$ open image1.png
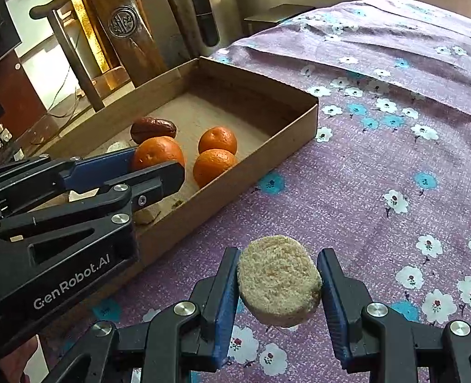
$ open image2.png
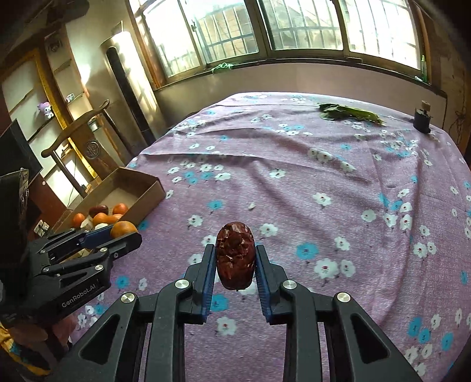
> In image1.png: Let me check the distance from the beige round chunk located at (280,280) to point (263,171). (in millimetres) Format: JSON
{"value_mm": 141}
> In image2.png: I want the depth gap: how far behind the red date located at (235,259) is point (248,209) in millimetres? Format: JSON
{"value_mm": 139}
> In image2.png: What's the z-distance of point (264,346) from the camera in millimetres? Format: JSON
{"value_mm": 123}
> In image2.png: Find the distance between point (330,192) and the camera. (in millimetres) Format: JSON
{"value_mm": 223}
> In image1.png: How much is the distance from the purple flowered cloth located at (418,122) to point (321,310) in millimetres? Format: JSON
{"value_mm": 210}
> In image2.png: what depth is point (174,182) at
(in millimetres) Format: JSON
{"value_mm": 336}
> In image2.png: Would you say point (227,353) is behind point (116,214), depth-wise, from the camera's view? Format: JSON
{"value": false}
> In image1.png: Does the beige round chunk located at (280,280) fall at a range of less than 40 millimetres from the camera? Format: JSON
{"value": false}
